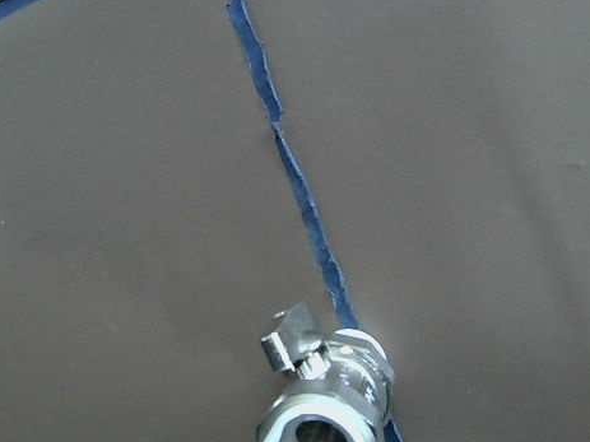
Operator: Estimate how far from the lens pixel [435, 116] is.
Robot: Somewhere near 24.6 cm.
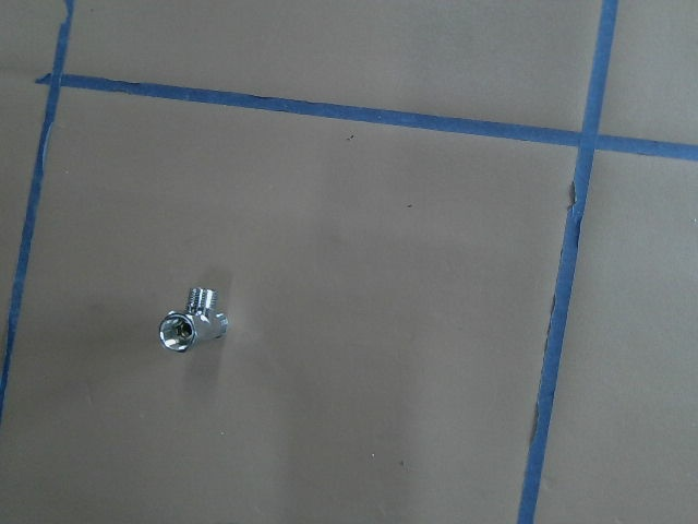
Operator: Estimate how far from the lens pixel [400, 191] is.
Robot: Somewhere near 35.7 cm.
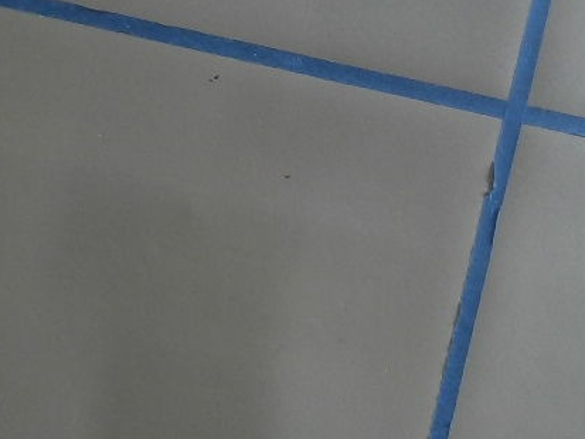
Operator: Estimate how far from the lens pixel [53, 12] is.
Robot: Somewhere near 35.4 cm.
